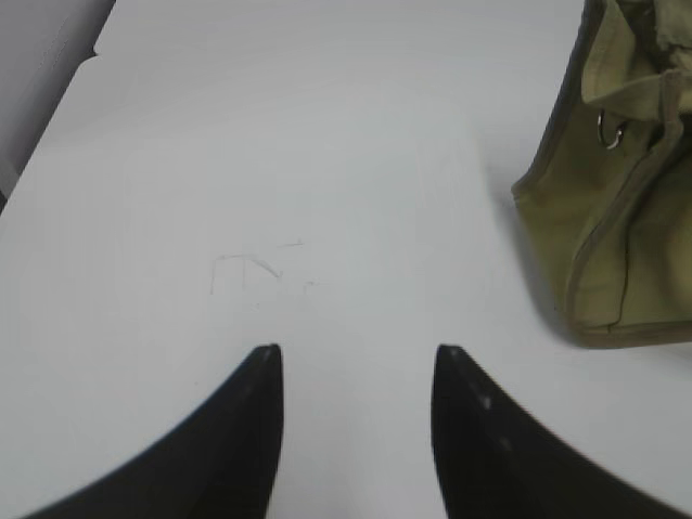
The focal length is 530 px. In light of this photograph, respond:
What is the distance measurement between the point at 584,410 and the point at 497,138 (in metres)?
0.285

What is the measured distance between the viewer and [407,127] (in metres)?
0.555

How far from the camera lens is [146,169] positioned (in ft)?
1.710

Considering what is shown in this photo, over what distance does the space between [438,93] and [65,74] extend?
18.01 inches

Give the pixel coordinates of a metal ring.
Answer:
[609, 130]

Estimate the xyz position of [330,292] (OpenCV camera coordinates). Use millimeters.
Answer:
(-12, 26, 423)

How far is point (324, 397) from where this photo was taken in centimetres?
36.8

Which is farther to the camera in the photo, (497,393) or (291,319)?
(291,319)

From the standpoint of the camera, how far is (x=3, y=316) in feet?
1.361

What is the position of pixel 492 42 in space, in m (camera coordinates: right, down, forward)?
(0.181, -0.268, 0.654)

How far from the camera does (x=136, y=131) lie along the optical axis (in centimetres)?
55.9

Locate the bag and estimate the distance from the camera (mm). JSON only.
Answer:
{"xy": [617, 217], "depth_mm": 320}

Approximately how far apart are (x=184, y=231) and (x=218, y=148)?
113 mm

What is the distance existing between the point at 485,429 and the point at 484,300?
341mm

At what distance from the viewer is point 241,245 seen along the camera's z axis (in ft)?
1.495

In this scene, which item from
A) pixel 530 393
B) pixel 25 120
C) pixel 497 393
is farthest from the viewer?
pixel 25 120

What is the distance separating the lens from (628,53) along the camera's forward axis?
0.312 metres

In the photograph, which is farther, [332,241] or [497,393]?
[332,241]

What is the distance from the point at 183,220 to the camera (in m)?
0.475
